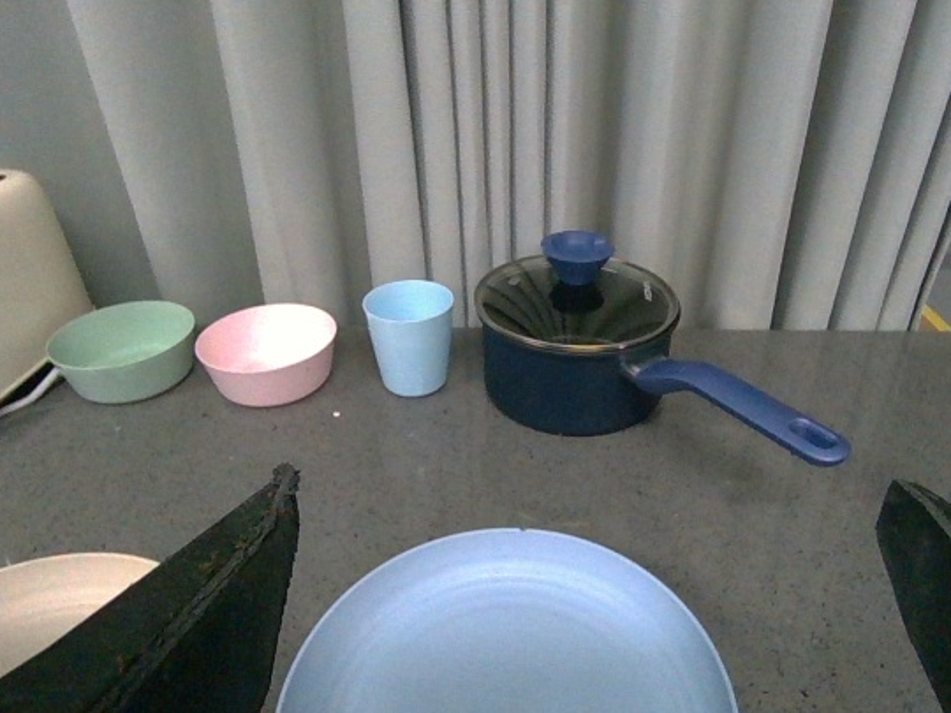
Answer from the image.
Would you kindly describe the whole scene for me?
Several pieces of kitchenware are set out on a dark grey speckled surface in front of pale grey curtains, including bowls, a cup, plates and a lidded pan. A cream-coloured object is partly visible at the left edge. Two dark gripper fingers reach into the view from the lower left and right.
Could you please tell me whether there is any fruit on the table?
No, there isn't any fruit.
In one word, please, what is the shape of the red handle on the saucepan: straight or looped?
Blue
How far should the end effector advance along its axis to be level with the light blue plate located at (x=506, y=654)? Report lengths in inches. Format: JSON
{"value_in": 6.9}
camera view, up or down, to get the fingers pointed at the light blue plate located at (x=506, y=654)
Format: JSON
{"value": "down"}
